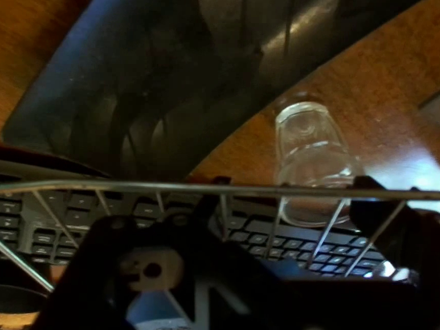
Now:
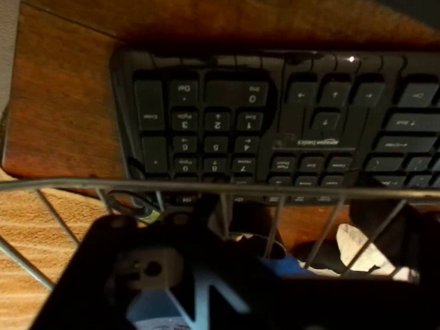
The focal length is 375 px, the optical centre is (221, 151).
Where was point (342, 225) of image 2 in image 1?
hidden
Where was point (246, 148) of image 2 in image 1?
[7, 224]
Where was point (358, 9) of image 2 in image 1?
hidden
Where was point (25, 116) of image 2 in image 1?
out of view
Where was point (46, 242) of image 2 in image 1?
out of view
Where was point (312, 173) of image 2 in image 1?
[72, 246]
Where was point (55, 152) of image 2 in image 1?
out of view
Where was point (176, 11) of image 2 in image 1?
out of view
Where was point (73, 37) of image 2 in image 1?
out of view
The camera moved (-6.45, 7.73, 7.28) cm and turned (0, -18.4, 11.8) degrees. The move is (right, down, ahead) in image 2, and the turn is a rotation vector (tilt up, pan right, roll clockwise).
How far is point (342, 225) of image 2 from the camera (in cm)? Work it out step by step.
In image 1: hidden, so can't triangulate
Depth ~ 36.3 cm
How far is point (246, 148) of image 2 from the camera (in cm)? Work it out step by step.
In image 1: (7, 224)
Lens distortion: small
Without the rotation = (7, 224) rotated by (0, 18.4, -11.8) degrees = (162, 242)
Parallax in y = 242 - 148 = 94 px
Pixels from centre = 242 - 151 = 91 px
Depth = (focal length * move down - pixels from centre * move ahead) / parallax = (375 * 7.73 - 91 * 7.28) / 94 = (2898.75 - 662.48) / 94 = 2236.27 / 94 = 23.8 cm
